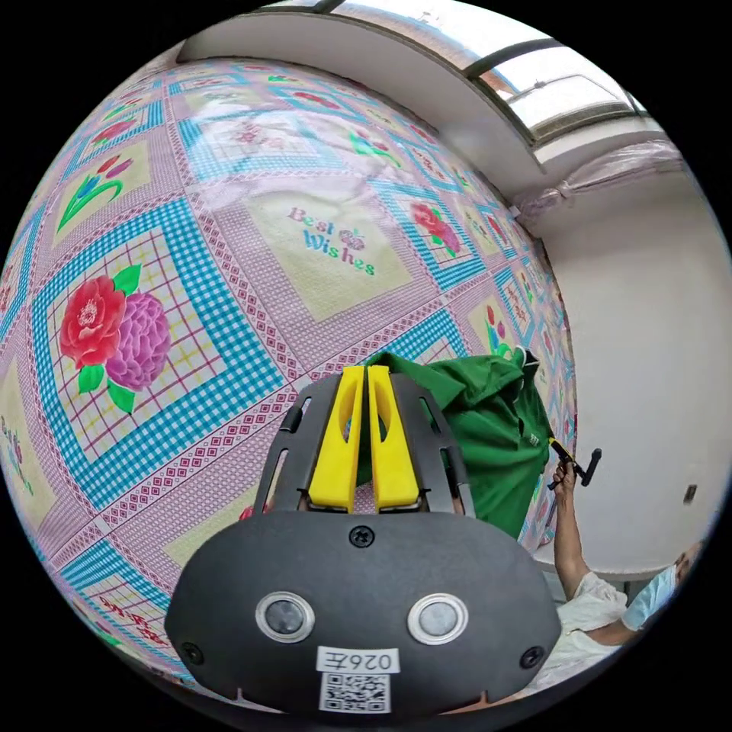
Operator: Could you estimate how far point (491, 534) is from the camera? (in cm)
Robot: 4.4 centimetres.
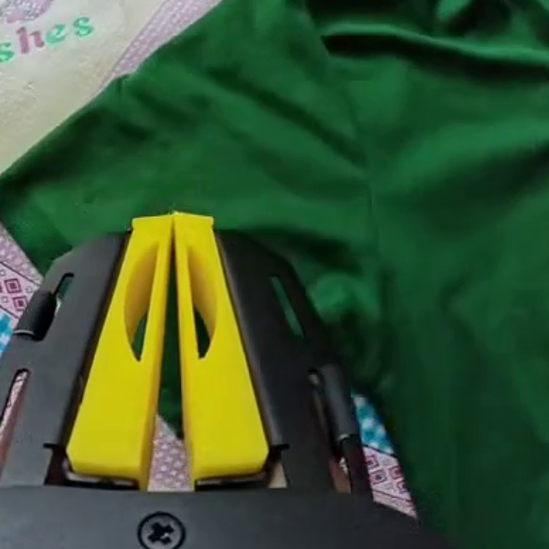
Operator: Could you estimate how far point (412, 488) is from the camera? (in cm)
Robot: 20.0 centimetres.
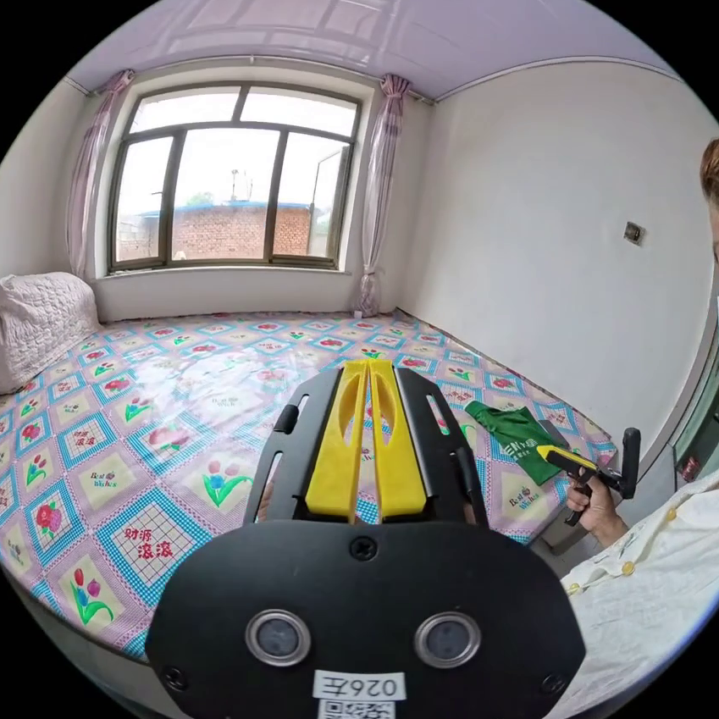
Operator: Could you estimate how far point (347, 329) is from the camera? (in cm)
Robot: 180.9 centimetres.
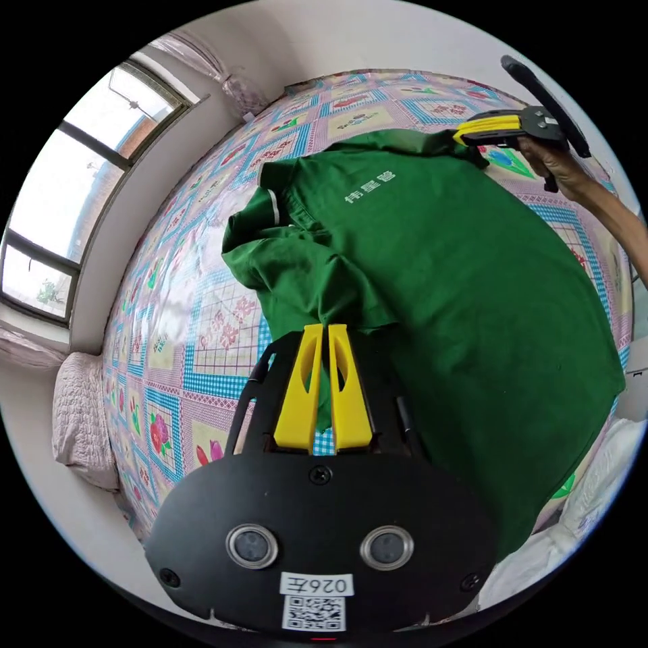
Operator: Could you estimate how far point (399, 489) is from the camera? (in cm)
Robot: 4.1 centimetres.
